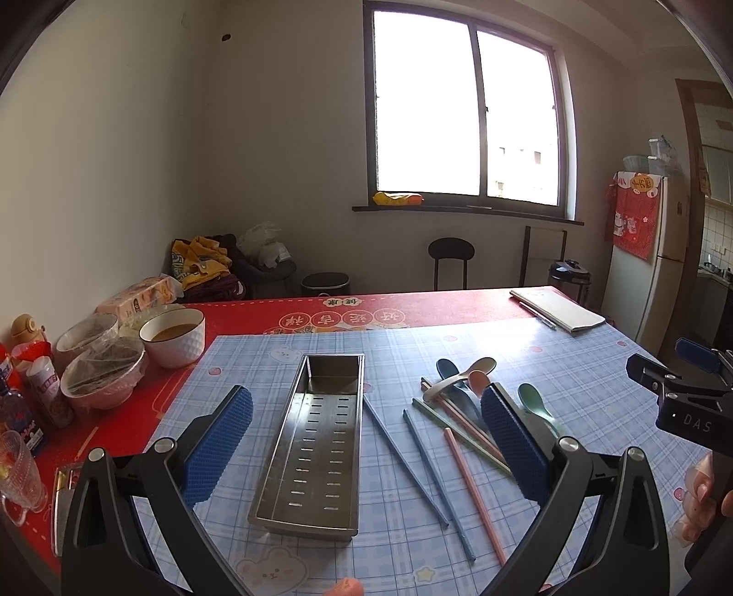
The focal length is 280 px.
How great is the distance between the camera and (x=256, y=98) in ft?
3.61

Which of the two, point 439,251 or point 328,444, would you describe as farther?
point 439,251

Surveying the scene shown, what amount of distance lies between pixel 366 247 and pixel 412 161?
0.57m

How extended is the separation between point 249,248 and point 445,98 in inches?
54.22

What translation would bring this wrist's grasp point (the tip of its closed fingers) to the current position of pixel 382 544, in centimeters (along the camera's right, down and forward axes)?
(1.7, 18.6, 6.0)

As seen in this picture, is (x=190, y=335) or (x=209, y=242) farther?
(x=209, y=242)

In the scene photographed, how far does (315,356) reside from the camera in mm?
431

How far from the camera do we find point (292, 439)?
1.042 ft

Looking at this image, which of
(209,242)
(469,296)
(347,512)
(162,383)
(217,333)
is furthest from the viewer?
(209,242)

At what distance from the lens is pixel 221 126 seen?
1129 millimetres

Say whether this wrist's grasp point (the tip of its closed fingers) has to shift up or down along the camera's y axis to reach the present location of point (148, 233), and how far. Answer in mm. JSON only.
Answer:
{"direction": "up", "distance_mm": 296}

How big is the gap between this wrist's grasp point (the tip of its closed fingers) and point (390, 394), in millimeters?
291

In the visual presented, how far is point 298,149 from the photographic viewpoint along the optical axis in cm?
123.6

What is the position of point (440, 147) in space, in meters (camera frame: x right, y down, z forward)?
(0.436, -0.902, 1.396)

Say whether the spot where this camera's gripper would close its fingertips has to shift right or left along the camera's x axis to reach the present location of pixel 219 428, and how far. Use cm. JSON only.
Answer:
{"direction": "left", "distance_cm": 4.9}

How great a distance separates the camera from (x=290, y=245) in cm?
139.5

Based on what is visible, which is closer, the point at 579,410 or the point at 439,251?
the point at 579,410

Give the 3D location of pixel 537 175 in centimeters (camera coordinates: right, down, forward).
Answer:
(115.8, -86.6, 148.1)

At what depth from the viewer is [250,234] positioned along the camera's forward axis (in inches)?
45.90

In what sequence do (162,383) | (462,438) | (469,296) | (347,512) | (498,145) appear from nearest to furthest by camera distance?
(347,512)
(462,438)
(162,383)
(469,296)
(498,145)

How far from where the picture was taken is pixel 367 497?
0.24 metres

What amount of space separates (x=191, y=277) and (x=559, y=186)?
2.17 metres

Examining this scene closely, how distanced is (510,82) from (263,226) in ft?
5.87

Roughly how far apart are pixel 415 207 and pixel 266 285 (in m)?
0.83

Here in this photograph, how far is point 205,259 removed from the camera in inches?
37.91

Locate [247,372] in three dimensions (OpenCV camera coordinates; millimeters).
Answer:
(-203, 116, 450)

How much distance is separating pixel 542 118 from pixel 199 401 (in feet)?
7.44
